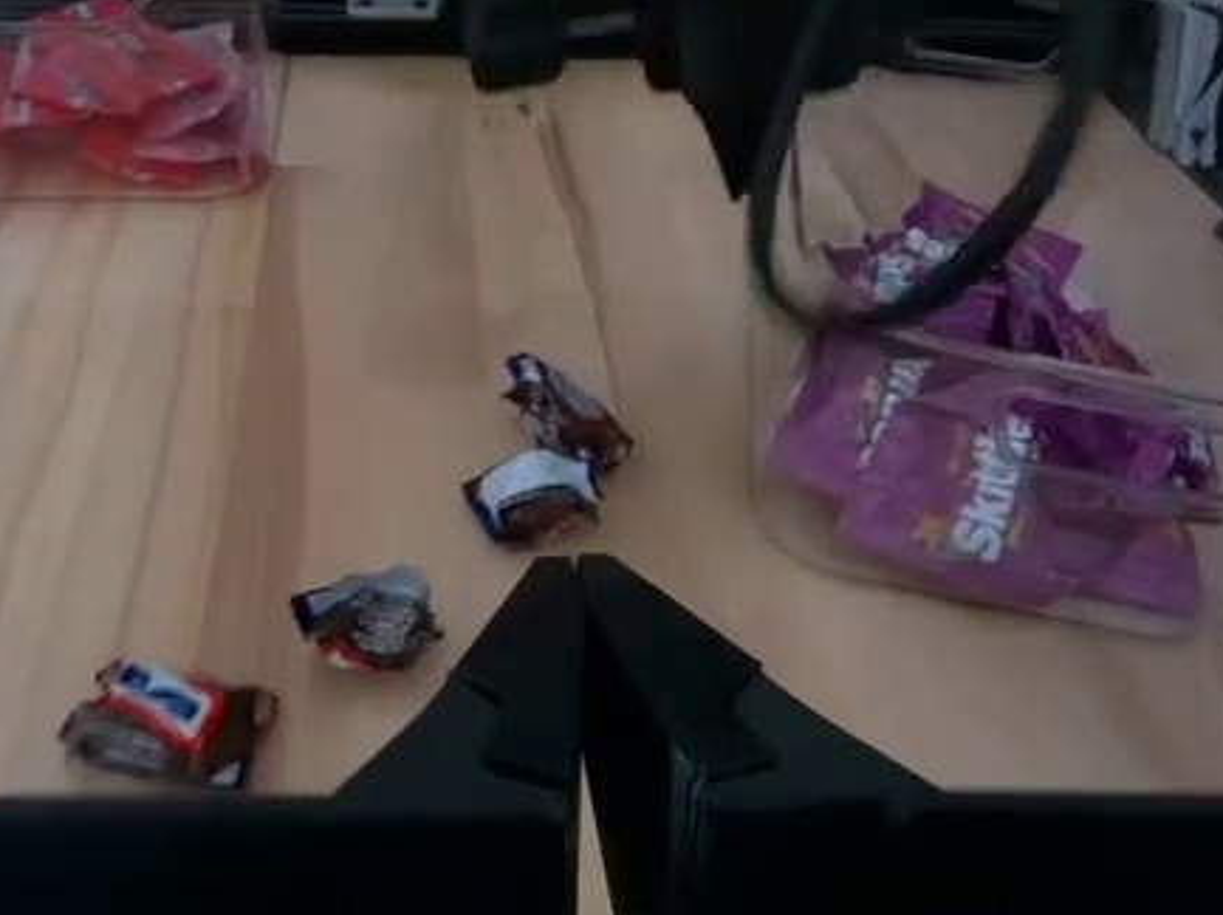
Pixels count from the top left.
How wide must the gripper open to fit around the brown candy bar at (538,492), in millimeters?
roughly 27 millimeters
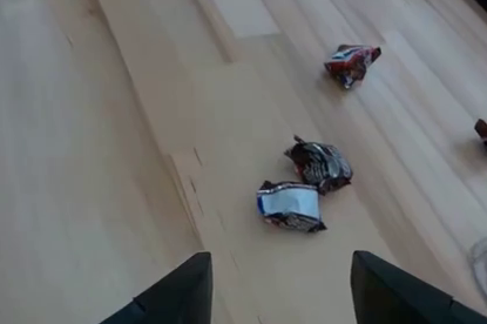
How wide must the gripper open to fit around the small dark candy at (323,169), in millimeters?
roughly 28 millimeters
